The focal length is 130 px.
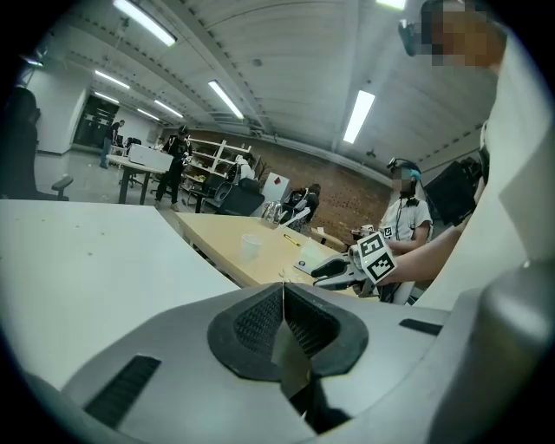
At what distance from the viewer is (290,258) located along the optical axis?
0.549 metres

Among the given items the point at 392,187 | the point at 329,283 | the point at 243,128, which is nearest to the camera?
the point at 329,283

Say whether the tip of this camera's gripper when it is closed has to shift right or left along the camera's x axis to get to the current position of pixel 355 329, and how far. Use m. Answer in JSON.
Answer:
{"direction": "right", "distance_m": 0.027}

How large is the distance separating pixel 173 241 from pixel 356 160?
3966mm

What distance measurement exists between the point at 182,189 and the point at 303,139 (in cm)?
373.7

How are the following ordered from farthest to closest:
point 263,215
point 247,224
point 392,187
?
1. point 392,187
2. point 263,215
3. point 247,224

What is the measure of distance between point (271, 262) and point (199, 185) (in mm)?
3803

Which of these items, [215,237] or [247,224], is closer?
[215,237]

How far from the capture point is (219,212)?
1488 mm

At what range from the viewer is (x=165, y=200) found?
2.332 metres

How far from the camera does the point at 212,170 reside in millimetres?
3426

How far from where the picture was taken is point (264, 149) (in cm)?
366.0

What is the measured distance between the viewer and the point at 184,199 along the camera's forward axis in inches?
114.57

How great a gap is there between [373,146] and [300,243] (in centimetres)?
302.4

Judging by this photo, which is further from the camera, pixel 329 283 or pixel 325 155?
pixel 325 155

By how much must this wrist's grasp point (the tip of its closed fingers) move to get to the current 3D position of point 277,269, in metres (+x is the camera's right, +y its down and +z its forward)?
(-0.016, 0.111, 0.318)

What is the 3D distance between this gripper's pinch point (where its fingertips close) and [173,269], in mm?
269

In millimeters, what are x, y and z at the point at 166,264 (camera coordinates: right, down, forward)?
(-247, 97, 227)

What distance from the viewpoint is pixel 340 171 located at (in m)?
3.251

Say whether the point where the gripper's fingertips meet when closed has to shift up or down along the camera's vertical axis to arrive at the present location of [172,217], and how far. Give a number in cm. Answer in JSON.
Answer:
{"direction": "up", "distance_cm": 11.1}

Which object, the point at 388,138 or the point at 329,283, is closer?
the point at 329,283

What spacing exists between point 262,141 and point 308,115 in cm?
180.6

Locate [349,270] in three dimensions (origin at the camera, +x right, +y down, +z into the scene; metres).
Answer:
(0.163, 0.118, 0.276)

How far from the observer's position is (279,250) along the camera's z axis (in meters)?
0.598

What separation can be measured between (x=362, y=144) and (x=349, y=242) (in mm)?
2395

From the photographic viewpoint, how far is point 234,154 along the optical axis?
356.1 centimetres

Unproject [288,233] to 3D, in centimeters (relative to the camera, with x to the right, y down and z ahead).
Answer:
(6.0, 9.8, 96.8)
